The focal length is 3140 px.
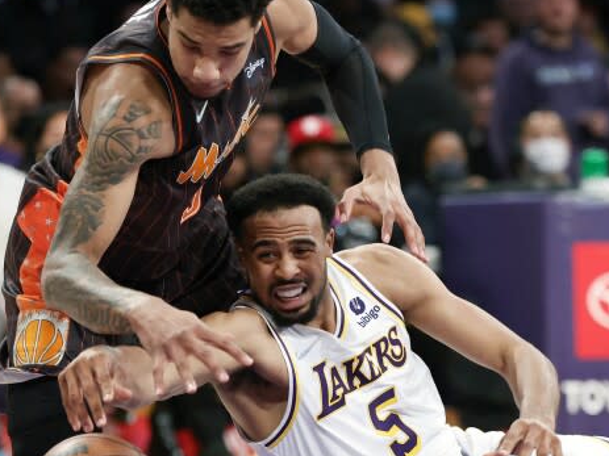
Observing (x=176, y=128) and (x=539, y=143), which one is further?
(x=539, y=143)

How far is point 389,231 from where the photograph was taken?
7450 millimetres

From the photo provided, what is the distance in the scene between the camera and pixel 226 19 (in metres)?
6.51

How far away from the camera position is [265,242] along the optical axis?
735cm

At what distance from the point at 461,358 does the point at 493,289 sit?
368 millimetres

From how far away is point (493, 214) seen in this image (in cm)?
1479

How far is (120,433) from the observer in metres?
14.7

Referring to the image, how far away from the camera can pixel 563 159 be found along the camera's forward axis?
620 inches

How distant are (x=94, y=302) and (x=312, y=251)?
4.20 feet

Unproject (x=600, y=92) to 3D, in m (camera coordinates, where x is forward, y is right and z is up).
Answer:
(17.03, 1.60, 0.73)

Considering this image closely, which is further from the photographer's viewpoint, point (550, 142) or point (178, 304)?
point (550, 142)

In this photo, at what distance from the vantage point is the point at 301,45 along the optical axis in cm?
811

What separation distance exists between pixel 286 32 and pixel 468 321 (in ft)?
2.86

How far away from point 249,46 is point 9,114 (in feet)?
36.8

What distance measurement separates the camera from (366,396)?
734 centimetres

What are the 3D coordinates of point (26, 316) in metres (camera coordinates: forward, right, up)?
(7.59, -0.67, -0.21)

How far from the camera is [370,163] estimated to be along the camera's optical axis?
800 cm

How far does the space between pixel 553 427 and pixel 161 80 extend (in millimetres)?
1155

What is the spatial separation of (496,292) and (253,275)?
24.0 ft

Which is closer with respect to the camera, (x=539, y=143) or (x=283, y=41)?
(x=283, y=41)

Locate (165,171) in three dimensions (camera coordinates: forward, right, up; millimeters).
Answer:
(7072, -314, 127)
